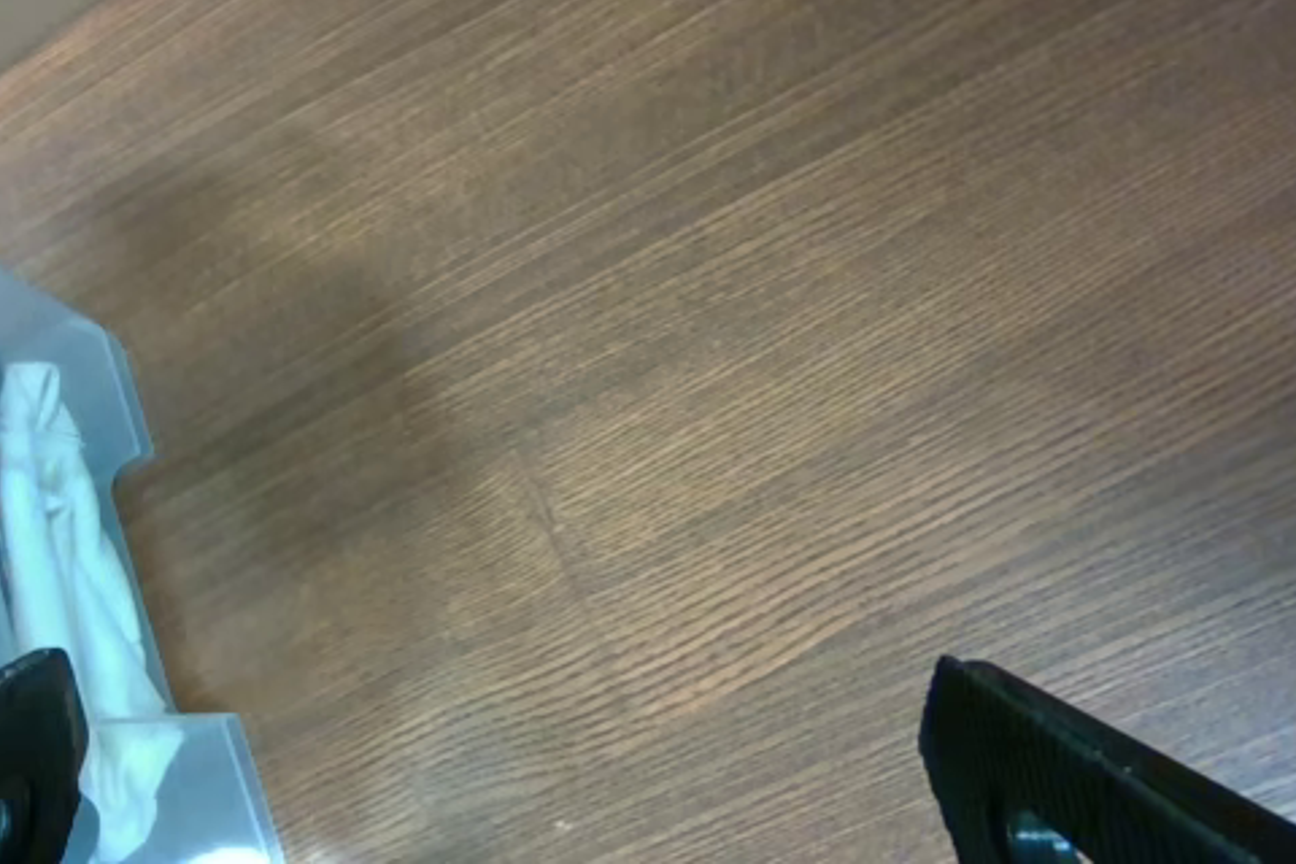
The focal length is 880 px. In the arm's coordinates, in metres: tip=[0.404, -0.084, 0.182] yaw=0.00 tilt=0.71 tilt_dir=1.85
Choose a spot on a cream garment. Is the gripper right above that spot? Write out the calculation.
Cream garment: pixel (74, 603)
Where the gripper would land: (666, 634)
Gap right in the image ≈ -0.181 m
Gap up in the image ≈ 0.007 m
Image right, in the arm's axes = (cos(yaw), sin(yaw)) = (cos(0.00), sin(0.00)) = (1.000, 0.000)
Image up, in the arm's axes = (-sin(yaw), cos(yaw)) = (0.000, 1.000)
Move = gap right · image right + gap up · image up = -0.181 · (1.000, 0.000) + 0.007 · (0.000, 1.000) = (-0.181, 0.007) m
Target = tip + move = (0.404, -0.084) + (-0.181, 0.007) = (0.223, -0.077) m
Distance to move = √((-0.181)² + 0.007²) = 0.181 m
Lined up (within 0.02 m)? 0.181 ≥ 0.02, so no
